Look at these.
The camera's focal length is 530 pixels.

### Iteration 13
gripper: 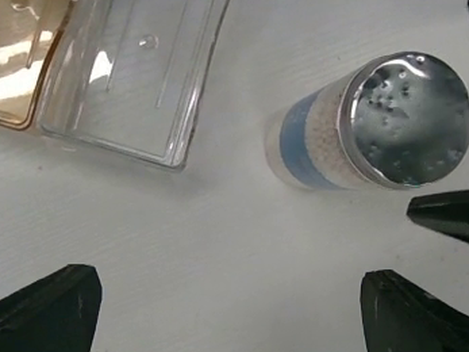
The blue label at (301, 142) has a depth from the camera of 268mm.
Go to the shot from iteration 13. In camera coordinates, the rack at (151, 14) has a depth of 350mm.
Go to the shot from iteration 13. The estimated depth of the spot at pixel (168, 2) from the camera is 352mm.

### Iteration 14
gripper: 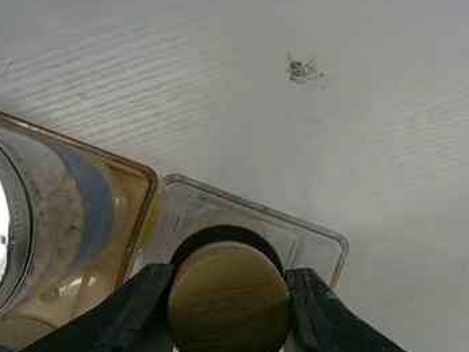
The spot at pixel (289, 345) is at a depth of 125mm.

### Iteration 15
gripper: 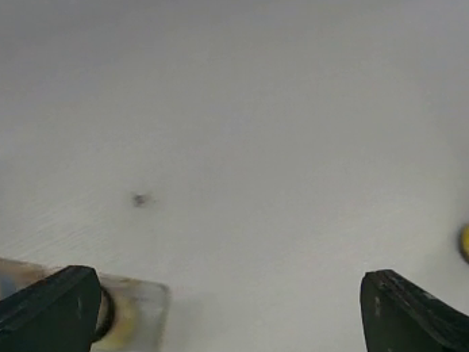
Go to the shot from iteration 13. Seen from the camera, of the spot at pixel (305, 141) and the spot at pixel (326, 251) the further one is the spot at pixel (326, 251).
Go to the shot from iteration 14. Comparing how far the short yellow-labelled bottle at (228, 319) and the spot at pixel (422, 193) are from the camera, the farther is the spot at pixel (422, 193).

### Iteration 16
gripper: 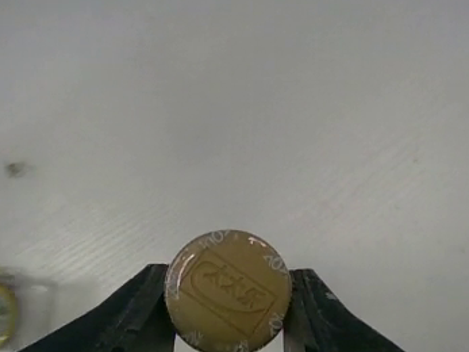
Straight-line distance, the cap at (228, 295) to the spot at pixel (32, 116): 292mm.
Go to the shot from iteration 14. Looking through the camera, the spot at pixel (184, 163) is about 272mm away.

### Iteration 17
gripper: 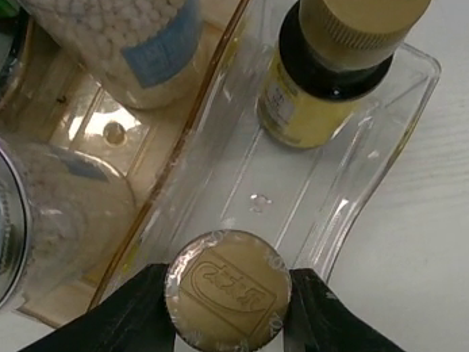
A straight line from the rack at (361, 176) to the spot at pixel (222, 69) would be 98mm long.
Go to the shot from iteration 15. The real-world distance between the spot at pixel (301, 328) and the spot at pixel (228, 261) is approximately 78mm.
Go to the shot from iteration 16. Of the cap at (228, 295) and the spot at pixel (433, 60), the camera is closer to the cap at (228, 295).
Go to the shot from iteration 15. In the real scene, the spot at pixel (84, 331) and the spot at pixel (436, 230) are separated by 371mm, point to point.
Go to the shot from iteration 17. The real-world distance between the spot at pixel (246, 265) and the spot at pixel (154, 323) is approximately 24mm.
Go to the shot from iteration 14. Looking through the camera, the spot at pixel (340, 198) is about 274mm away.
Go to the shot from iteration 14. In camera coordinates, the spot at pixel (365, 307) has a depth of 273mm.
